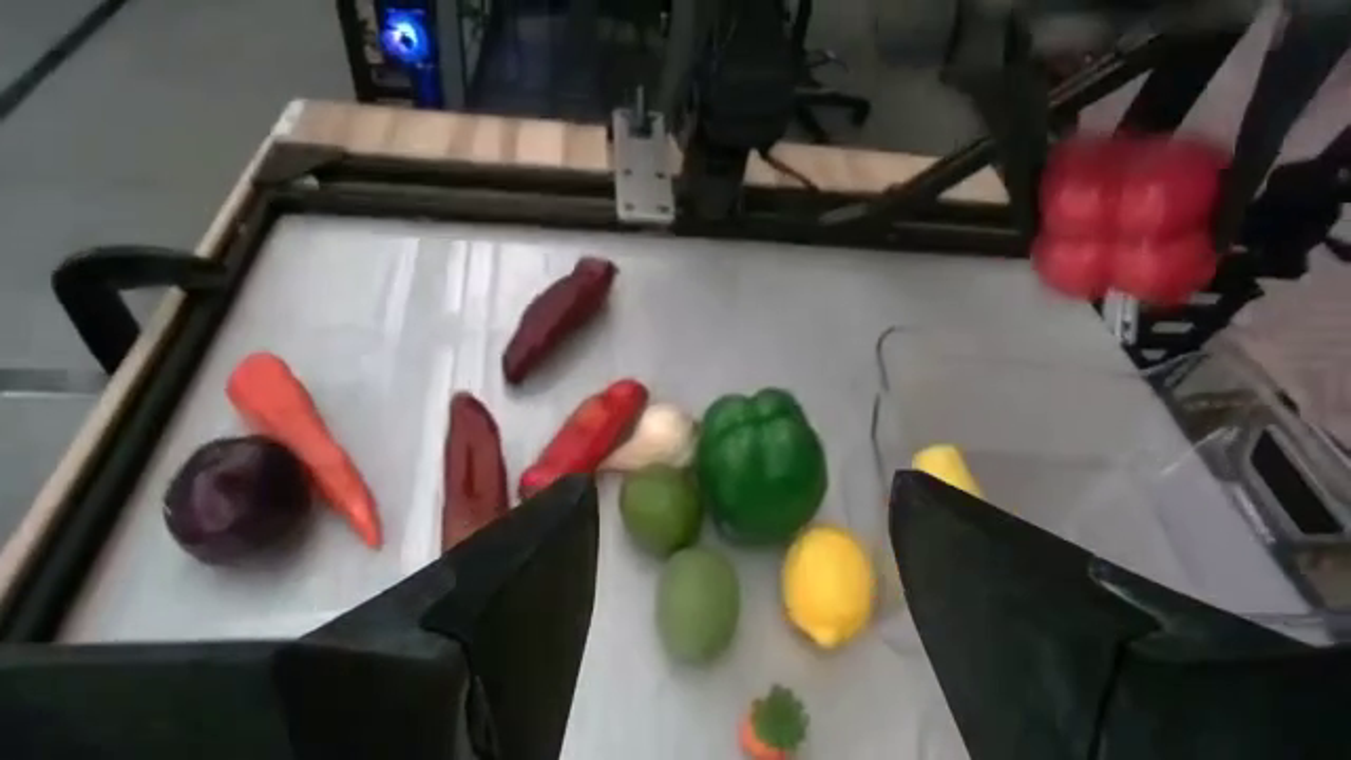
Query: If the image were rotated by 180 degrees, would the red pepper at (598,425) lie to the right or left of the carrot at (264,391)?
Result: left
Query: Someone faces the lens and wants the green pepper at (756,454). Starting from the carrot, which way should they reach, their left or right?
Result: left
